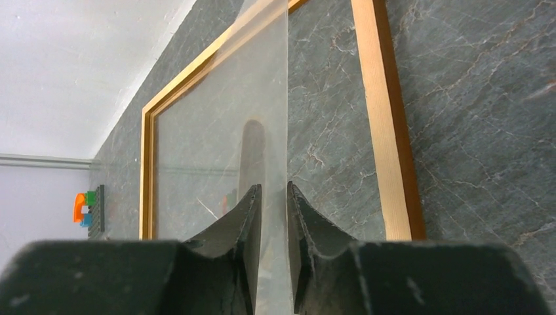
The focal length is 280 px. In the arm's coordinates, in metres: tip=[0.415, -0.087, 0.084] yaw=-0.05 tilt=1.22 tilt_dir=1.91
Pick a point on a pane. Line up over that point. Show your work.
Pane: pixel (221, 129)
Going straight down, the gripper lands at: (351, 194)
Offset right in the picture ≈ -0.171 m
Offset up in the picture ≈ 0.082 m
Picture right, in the arm's axes = (cos(yaw), sin(yaw)) = (cos(-0.05), sin(-0.05)) = (0.999, -0.050)
Picture up, in the arm's axes = (-sin(yaw), cos(yaw)) = (0.050, 0.999)
Move = offset right * picture right + offset up * picture up = -0.171 * (0.999, -0.050) + 0.082 * (0.050, 0.999) = (-0.167, 0.090) m
Target = tip + move = (0.415, -0.087) + (-0.167, 0.090) = (0.248, 0.003) m
Length of the move = sqrt((-0.167)^2 + 0.090^2) = 0.190 m
Lined up already (within 0.02 m)? 0.190 >= 0.02, so no
